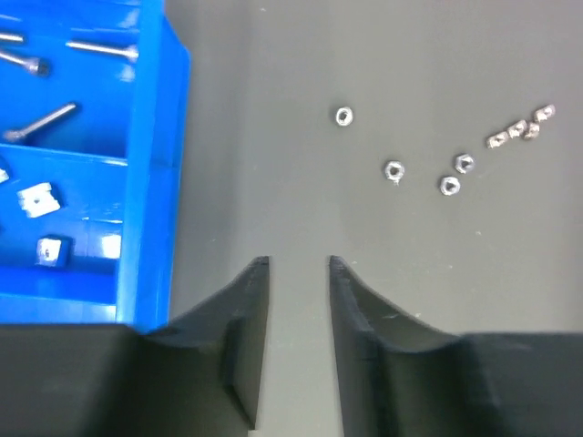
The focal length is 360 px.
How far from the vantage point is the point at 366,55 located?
0.849ft

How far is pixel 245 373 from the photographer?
8.0cm

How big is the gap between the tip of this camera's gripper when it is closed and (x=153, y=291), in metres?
0.113

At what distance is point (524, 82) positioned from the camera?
26.8 cm

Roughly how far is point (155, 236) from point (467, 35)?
0.262 meters

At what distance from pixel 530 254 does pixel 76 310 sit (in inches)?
13.60

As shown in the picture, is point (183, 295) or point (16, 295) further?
point (183, 295)

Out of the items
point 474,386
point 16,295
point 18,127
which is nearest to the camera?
point 474,386

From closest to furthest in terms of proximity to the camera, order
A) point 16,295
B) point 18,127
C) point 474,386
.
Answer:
point 474,386, point 16,295, point 18,127

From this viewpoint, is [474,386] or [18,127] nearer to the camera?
[474,386]

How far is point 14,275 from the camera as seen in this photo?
23.1 cm

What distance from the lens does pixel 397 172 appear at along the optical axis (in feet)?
0.876

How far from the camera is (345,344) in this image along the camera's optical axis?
85 millimetres

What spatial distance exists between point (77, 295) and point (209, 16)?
204mm

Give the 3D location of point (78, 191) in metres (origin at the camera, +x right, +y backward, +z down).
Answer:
(-0.154, -0.250, -0.019)

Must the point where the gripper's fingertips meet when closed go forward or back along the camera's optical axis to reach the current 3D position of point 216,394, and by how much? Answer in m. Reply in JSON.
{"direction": "back", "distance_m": 0.091}

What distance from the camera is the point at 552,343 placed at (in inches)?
1.28

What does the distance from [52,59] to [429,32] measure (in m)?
0.268

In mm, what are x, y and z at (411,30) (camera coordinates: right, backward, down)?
(85, -259, -139)

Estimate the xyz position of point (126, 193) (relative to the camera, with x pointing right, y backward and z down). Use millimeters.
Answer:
(-83, -173, -13)

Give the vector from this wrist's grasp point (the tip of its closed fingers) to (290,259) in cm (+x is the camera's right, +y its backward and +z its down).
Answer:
(-0.5, -11.8, 1.1)

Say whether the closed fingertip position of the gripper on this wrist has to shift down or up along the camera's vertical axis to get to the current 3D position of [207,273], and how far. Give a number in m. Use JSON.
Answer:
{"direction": "down", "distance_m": 0.021}

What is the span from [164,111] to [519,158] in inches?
10.20

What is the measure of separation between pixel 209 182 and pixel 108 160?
0.073 m

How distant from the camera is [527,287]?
0.282m

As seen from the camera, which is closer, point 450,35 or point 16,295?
point 16,295

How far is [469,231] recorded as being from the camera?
27.5 cm
